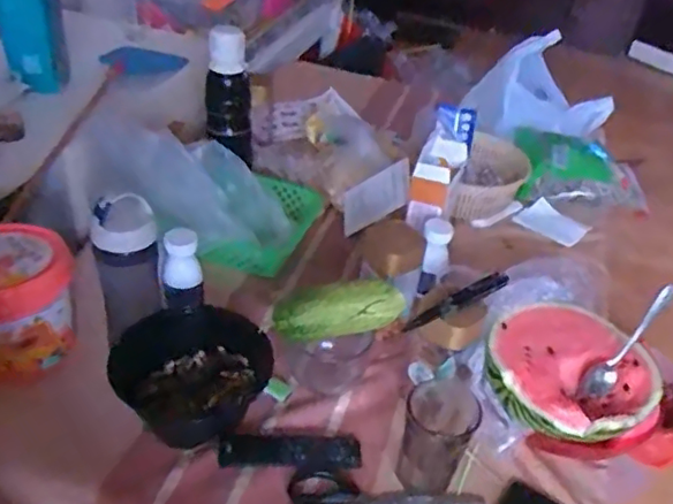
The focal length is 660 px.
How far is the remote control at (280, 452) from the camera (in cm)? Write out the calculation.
Edge pixels: (216, 450), (361, 453)
Real size across the view ≈ 15.5 cm
Size in pixels = √((361 - 216)² + (453 - 450)²) = 145 px
Distance from the camera = focal length · real size / size in pixels = 660 · 15.5 / 145 = 70.6 cm
